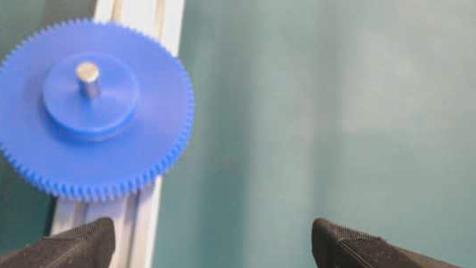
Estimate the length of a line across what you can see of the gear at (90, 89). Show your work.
Physical size ≈ 11.2 cm
Edges: (90, 21), (90, 201)
Apparent size = 201 - 21 = 180 px
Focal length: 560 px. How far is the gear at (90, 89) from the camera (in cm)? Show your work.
Depth = focal length × physical size / apparent size = 560 × 11.2 / 180 = 34.8 cm
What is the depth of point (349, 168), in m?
0.407
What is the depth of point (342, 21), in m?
0.460
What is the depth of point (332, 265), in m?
0.146
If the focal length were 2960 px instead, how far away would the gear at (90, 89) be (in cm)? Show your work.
Depth = focal length × physical size / apparent size = 2960 × 11.2 / 180 = 184.2 cm
